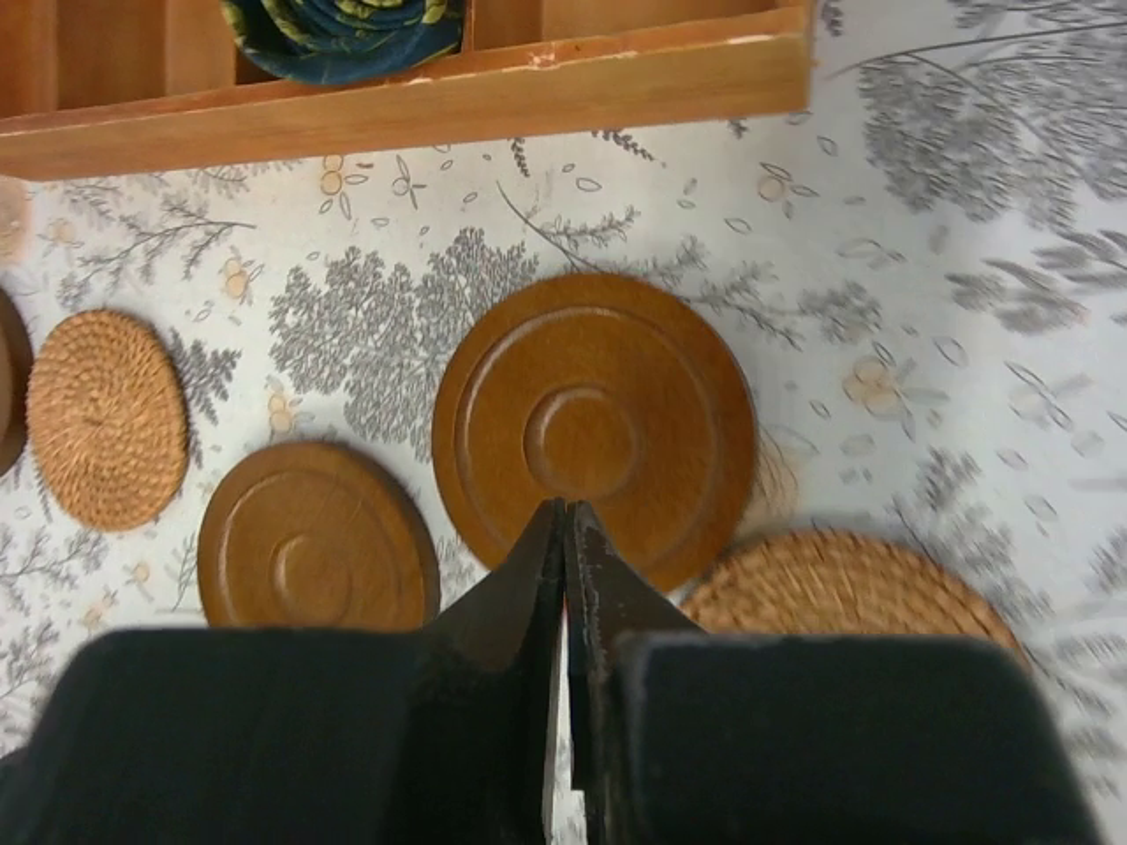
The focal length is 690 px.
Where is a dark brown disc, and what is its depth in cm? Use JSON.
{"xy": [592, 391], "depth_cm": 22.2}
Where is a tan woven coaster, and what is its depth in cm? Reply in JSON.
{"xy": [108, 426], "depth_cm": 30.3}
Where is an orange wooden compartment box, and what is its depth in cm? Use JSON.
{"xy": [118, 87], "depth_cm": 26.5}
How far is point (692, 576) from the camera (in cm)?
21.1
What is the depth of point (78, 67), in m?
0.25
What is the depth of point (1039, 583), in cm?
18.8
